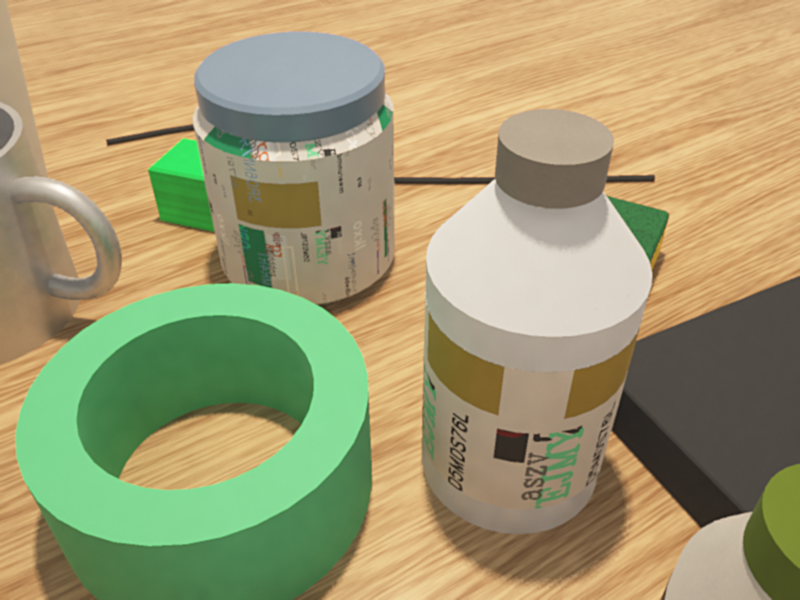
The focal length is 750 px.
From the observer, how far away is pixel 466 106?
50.6 centimetres

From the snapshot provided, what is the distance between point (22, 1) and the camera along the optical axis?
660 mm

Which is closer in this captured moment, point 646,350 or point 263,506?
point 263,506

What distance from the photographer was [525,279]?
20.0cm

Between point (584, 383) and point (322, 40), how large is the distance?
204mm

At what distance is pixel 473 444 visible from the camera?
0.238 m

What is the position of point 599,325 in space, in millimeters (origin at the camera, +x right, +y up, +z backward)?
(53, -7, -202)

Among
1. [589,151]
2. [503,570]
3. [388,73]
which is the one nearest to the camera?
[589,151]

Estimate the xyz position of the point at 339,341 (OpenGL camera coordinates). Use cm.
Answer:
(-2.1, -1.5, -26.5)

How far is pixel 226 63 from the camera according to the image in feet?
1.040

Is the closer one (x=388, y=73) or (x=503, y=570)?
(x=503, y=570)

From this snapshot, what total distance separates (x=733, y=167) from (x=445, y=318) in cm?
30.6

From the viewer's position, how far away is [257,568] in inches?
8.78

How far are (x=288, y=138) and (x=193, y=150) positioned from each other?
0.122 metres

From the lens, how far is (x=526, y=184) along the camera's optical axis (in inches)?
7.62

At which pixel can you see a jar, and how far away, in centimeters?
[298, 162], 29.6 centimeters

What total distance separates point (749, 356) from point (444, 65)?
344 mm

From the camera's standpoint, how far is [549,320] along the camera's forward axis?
0.655 ft
